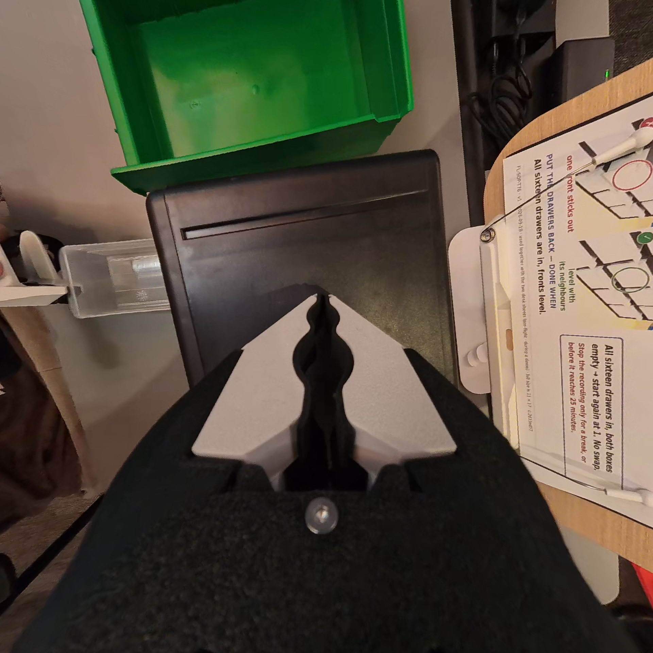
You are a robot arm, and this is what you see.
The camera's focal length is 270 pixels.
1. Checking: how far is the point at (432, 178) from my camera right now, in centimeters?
14.6 cm
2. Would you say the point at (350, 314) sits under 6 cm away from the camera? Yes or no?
No
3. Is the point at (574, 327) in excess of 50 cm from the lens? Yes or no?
No
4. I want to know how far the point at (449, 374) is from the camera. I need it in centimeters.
16.3 cm
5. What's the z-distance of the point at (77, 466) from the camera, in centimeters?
45.3 cm
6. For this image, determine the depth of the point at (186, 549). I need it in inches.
1.8 in
